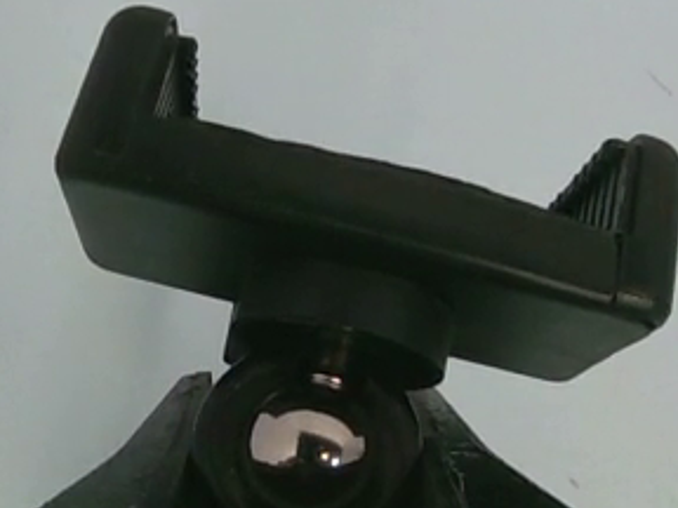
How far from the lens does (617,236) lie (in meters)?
0.110

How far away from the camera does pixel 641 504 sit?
28.9 centimetres

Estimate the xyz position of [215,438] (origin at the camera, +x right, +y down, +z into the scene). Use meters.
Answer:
(-0.014, 0.021, 0.103)

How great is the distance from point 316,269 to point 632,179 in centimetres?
4.0

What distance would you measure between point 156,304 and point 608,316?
0.717 ft

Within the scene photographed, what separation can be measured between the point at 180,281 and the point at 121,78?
30 millimetres

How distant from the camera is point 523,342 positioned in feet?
0.395

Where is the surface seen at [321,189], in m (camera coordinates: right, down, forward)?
(-0.002, -0.007, 0.107)

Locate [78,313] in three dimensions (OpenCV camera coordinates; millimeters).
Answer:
(-86, 20, 303)

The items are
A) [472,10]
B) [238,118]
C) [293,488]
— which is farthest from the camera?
[472,10]

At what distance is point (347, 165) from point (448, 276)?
0.018 meters

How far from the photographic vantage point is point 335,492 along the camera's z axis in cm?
9.6

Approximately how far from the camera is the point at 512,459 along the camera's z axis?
29.2cm

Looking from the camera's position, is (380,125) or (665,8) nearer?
(380,125)

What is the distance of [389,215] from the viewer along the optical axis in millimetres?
107

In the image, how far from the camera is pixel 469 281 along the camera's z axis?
0.354ft

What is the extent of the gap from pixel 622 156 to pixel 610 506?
0.202 m

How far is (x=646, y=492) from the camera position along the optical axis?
0.290 metres

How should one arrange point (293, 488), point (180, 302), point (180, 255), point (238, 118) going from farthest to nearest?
1. point (238, 118)
2. point (180, 302)
3. point (180, 255)
4. point (293, 488)

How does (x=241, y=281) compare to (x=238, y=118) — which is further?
(x=238, y=118)

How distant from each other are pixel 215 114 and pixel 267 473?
0.841 ft

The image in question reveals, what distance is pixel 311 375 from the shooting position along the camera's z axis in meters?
0.108

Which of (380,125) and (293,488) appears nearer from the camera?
(293,488)
